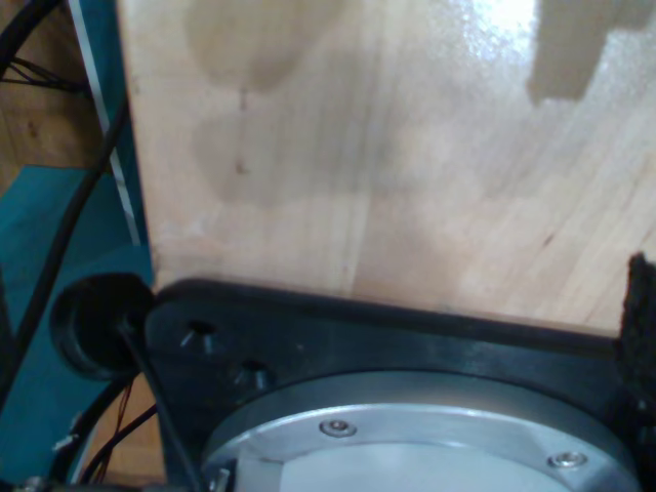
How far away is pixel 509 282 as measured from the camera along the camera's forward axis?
0.426 feet

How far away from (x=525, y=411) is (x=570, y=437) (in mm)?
13

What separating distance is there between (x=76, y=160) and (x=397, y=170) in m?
1.28

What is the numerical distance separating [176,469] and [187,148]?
10.4cm

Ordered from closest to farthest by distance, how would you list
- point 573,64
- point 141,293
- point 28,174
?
point 573,64 → point 141,293 → point 28,174

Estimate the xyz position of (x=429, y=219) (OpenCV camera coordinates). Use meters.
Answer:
(0.020, -0.006, 0.120)

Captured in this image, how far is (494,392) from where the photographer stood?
0.14 m

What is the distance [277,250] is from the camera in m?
0.13

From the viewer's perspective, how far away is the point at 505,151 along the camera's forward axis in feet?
0.35

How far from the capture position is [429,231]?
0.12m

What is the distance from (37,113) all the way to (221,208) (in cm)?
123.0

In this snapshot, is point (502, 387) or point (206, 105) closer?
point (206, 105)

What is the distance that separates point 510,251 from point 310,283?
0.04m

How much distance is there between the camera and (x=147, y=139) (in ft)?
0.37

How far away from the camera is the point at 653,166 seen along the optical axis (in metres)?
0.11

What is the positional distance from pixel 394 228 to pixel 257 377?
5.3cm

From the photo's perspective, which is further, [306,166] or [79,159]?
[79,159]

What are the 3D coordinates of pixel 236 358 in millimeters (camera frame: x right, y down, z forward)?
(-21, 25, 146)

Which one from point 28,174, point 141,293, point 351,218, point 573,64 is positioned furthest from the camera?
point 28,174

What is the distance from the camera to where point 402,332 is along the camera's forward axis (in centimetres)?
13.5

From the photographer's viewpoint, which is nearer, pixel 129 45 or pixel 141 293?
pixel 129 45

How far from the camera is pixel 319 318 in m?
0.13

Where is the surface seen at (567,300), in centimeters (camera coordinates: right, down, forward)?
(5.1, 1.1, 13.2)
